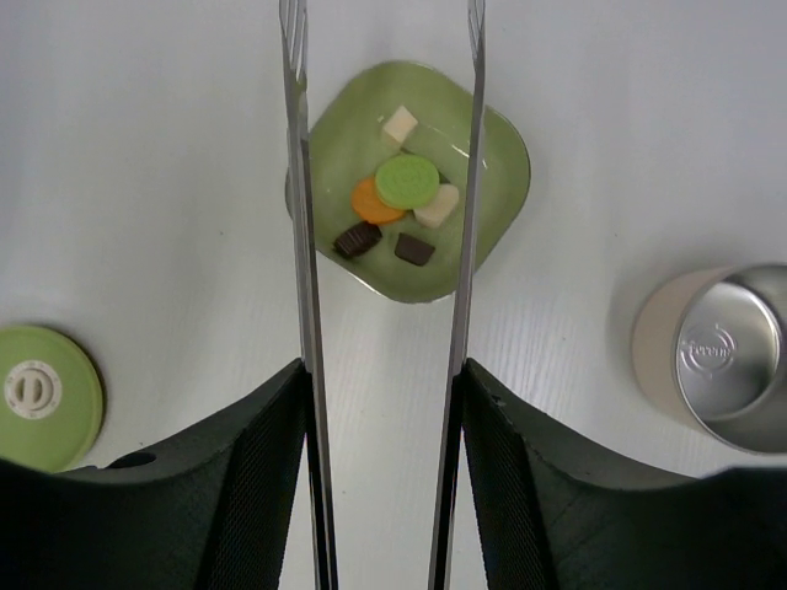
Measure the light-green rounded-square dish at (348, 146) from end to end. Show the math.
True size ≈ 15.3 cm
Opposite edges: (379, 291), (394, 62)
Size in the image = √((394 − 379)² + (291 − 62)²) = 229 px
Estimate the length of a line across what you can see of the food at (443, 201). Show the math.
True size ≈ 3.5 cm
Opposite edges: (421, 223), (457, 189)
Size in the image = √((457 − 421)² + (223 − 189)²) = 50 px
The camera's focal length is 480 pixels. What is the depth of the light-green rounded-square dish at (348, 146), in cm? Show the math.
Distance = focal length × true size / size in the image = 480 × 15.3 / 229 = 32.1 cm
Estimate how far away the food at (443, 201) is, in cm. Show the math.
Distance = focal length × true size / size in the image = 480 × 3.5 / 50 = 33.6 cm
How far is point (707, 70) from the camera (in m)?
0.35
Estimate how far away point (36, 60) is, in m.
0.36
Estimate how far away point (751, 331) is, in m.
0.34
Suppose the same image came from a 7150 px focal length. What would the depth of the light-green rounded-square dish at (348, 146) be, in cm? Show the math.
Distance = focal length × true size / size in the image = 7150 × 15.3 / 229 = 477.7 cm
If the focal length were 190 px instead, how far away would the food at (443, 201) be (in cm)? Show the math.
Distance = focal length × true size / size in the image = 190 × 3.5 / 50 = 13.3 cm
